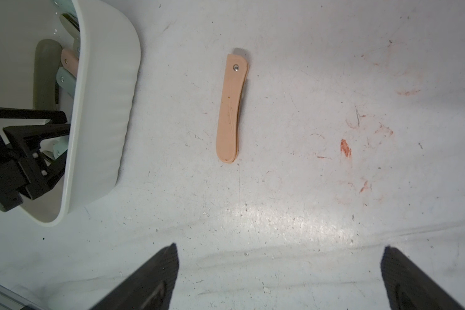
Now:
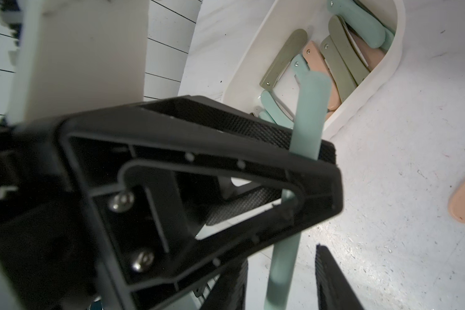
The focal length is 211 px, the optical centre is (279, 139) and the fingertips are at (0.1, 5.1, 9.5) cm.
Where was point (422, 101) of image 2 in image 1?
[173, 74]
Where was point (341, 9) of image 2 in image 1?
[64, 7]
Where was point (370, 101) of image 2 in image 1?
[138, 90]
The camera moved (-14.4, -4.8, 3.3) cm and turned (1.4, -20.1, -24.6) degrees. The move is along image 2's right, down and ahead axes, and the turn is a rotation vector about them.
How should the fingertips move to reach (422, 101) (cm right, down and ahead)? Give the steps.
Match in image 1: (173, 74)
Lens distortion: small
Without the rotation = (173, 74) rotated by (-1.4, 20.1, 24.6) degrees = (284, 64)
Parallax in x = 284 - 422 = -138 px
Pixels from centre = 284 - 279 = 5 px
Depth = (focal length * move right - pixels from centre * move ahead) / parallax = (211 * (-14.4) - 5 * 3.3) / (-138) = (-3038.4 - 16.5) / (-138) = -3054.9 / (-138) = 22.1 cm
Right of the camera ~ 15.0 cm
Down from the camera ~ -3.7 cm
From the fingertips = (right, down, depth) - fingertips = (15.0, -3.7, 22.1) - (0.1, 5.1, 9.5) = (14.9, -8.8, 12.6) cm
Between the fingers? no
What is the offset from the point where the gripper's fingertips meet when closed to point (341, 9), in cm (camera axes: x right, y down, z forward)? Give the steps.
Match in image 1: (64, 7)
Lens distortion: small
Without the rotation = (64, 7) rotated by (-1.4, 20.1, 24.6) degrees = (232, -10)
Parallax in x = 232 - 341 = -109 px
Pixels from centre = 232 - 279 = -47 px
Depth = (focal length * move right - pixels from centre * move ahead) / parallax = (211 * (-14.4) - (-47) * 3.3) / (-109) = (-3038.4 - (-155.1)) / (-109) = -2883.3 / (-109) = 26.5 cm
Right of the camera ~ 7.8 cm
Down from the camera ~ -15.2 cm
From the fingertips = (right, down, depth) - fingertips = (7.8, -15.2, 26.5) - (0.1, 5.1, 9.5) = (7.7, -20.3, 17.0) cm
Between the fingers? no
